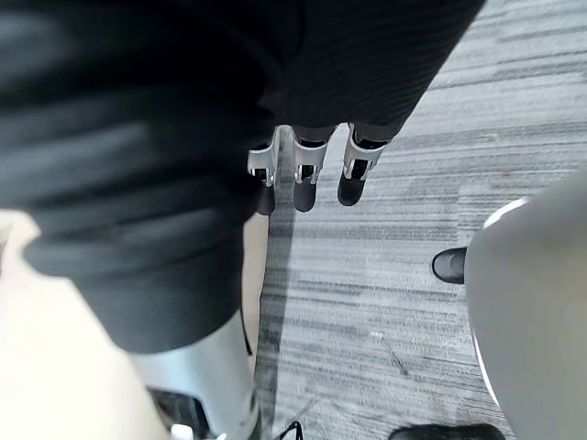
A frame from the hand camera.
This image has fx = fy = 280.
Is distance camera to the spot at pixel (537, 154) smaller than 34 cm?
no

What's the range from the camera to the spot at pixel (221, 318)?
6.9 cm

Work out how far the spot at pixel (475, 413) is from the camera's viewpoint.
48.8 cm

